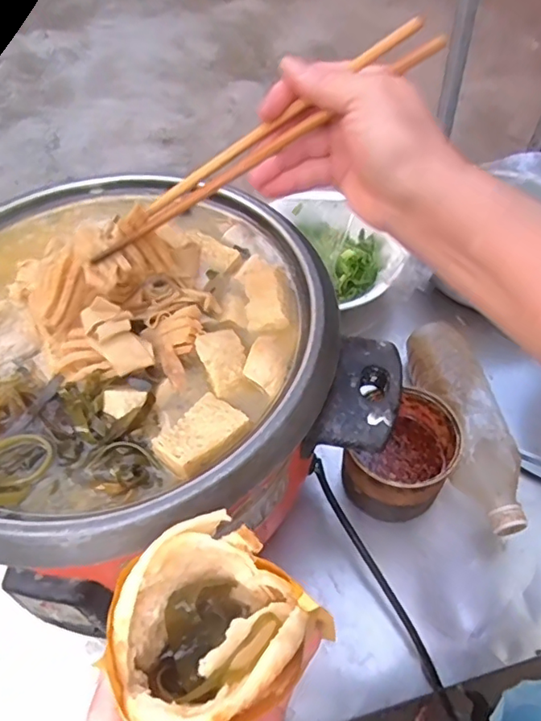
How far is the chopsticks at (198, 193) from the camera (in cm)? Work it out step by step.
Edges: (89, 261), (440, 36)
True size ≈ 24.5 cm
Apparent size = √((440 - 89)² + (261 - 36)²) = 417 px
Focal length ≈ 550 px
Distance from the camera = focal length · true size / apparent size = 550 · 24.5 / 417 = 32.3 cm
